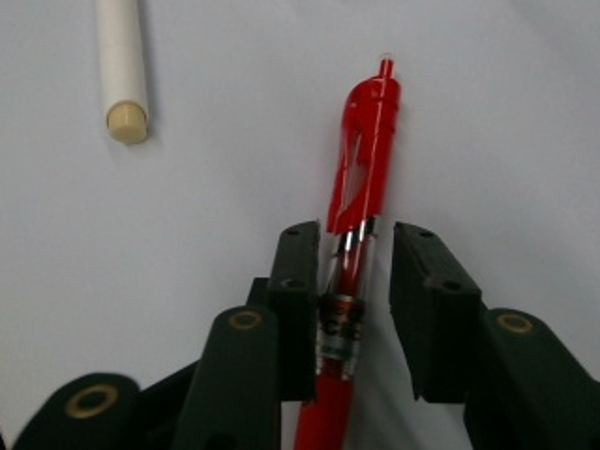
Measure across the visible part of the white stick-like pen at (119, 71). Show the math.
True size ≈ 1.2 cm
Edge pixels: (102, 73), (143, 70)
Size in the image = √((143 - 102)² + (73 - 70)²) = 41 px
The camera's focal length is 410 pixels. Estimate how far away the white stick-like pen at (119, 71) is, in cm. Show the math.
Depth = focal length · true size / size in the image = 410 · 1.2 / 41 = 12.0 cm
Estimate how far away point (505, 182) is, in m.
0.122
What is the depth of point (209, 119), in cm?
13.0
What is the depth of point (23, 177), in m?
0.124
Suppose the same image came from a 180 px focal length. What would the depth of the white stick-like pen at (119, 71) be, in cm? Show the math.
Depth = focal length · true size / size in the image = 180 · 1.2 / 41 = 5.3 cm
